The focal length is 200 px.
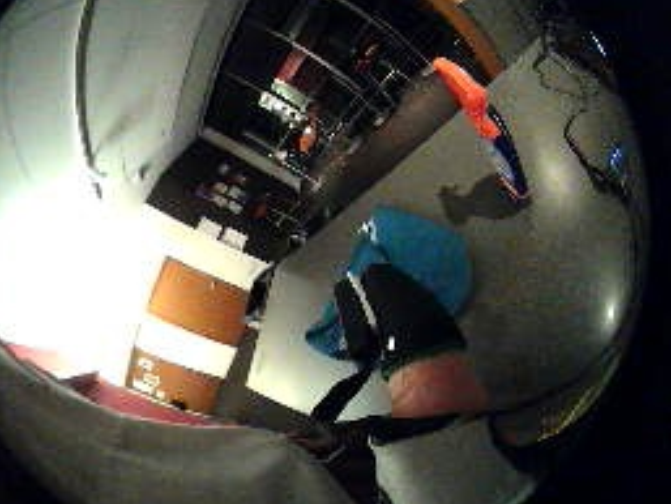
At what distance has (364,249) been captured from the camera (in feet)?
1.742

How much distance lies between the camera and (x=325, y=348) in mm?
474

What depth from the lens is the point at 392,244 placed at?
452 millimetres

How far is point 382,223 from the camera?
0.501 meters

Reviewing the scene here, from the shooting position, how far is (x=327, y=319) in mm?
518

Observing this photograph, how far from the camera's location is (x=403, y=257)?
0.416m

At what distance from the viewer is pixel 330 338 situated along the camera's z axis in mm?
486
